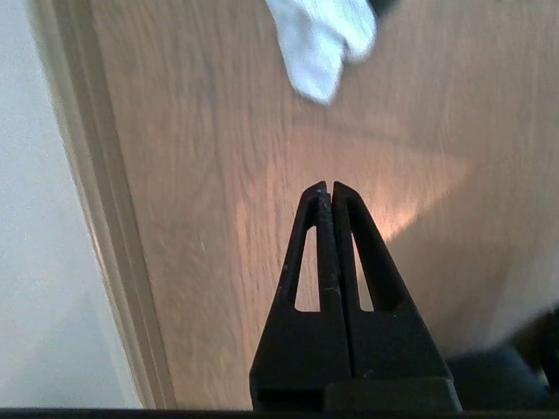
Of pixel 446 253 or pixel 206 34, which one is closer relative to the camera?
pixel 206 34

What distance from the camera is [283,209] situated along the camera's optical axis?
0.484m

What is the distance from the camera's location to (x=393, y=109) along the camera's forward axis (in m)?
0.410

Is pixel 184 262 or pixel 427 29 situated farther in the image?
pixel 184 262

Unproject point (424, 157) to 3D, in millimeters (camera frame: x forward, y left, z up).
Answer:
(431, -166, 60)

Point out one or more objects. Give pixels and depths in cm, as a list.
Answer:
- pale baseboard (98,191): 42.6 cm

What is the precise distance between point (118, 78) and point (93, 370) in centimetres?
35.0

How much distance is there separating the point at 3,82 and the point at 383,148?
362 mm

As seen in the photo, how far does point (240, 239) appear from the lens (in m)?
0.511

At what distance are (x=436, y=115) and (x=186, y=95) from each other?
0.276 metres

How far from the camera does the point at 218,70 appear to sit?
1.348 ft

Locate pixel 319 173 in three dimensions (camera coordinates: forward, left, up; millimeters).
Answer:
(456, -48, 42)

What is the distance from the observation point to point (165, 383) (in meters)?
0.651

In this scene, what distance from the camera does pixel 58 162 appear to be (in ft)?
1.263

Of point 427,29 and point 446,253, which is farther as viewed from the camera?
point 446,253

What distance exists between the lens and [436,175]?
44.0 cm

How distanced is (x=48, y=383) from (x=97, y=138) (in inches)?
10.31

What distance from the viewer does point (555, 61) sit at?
0.369 m
